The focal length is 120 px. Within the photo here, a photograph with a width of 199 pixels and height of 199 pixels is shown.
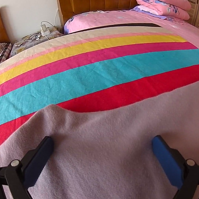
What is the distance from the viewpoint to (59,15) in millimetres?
1026

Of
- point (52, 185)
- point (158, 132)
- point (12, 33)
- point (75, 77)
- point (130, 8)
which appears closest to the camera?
point (52, 185)

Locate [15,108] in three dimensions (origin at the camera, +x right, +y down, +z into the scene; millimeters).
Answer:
(-125, 12, 146)

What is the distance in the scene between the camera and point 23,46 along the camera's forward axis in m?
0.812

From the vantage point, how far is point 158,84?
0.161 meters

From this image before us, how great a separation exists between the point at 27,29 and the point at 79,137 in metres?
1.406

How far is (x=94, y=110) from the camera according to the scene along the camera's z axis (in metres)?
0.139

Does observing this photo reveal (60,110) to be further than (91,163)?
Yes

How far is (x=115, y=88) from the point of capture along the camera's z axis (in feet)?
0.518

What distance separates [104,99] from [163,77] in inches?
4.14

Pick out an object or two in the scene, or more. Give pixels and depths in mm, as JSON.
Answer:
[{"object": "striped blanket", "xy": [84, 74], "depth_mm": 180}]

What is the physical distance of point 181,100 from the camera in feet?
0.395

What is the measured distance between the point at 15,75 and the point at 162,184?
0.920ft

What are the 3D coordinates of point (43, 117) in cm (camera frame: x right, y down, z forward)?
(-5.7, 1.8, 11.2)

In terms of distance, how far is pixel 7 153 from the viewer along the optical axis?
0.084m

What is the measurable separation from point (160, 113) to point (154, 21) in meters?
1.029

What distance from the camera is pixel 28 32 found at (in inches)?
39.32
